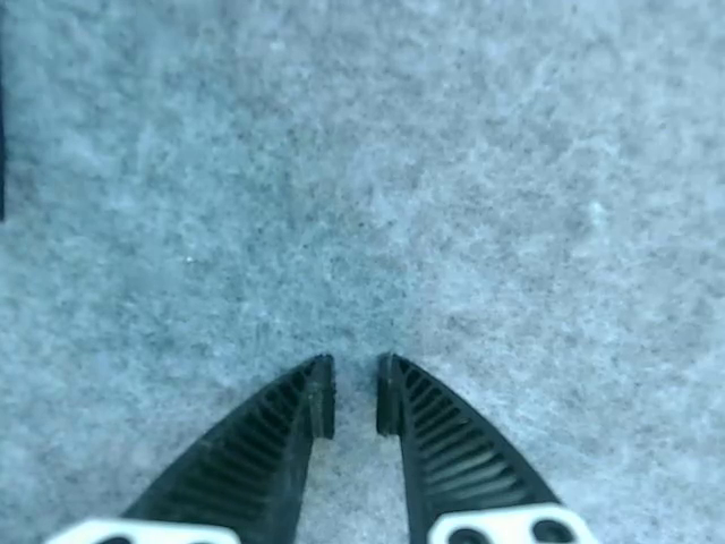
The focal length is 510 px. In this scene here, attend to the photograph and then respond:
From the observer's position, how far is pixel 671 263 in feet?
0.392

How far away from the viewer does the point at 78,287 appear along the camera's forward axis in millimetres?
111

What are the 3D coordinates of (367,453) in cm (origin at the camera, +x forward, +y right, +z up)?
(12.5, -0.2, -4.4)

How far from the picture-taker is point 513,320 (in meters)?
0.121

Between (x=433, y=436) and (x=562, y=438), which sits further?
(x=562, y=438)

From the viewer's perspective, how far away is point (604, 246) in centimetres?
11.8

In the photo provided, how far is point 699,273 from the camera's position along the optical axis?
12.0 centimetres

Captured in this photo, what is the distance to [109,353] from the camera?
11.3cm

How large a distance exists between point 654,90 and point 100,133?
0.397 feet

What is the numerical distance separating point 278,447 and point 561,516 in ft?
0.160

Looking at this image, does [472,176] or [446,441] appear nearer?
[446,441]

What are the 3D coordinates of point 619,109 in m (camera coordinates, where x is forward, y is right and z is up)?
(0.114, 0.054, 0.036)

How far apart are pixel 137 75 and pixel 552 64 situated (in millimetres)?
89

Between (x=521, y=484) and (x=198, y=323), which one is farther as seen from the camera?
(x=198, y=323)

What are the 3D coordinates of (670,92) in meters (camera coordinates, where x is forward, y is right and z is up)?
(0.114, 0.065, 0.040)

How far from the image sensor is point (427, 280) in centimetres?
11.9

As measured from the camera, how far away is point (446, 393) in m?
0.104

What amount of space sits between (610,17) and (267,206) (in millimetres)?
85

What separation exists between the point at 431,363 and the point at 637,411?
5.3 cm

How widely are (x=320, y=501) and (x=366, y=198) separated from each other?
2.95 inches

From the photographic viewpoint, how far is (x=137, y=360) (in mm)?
114
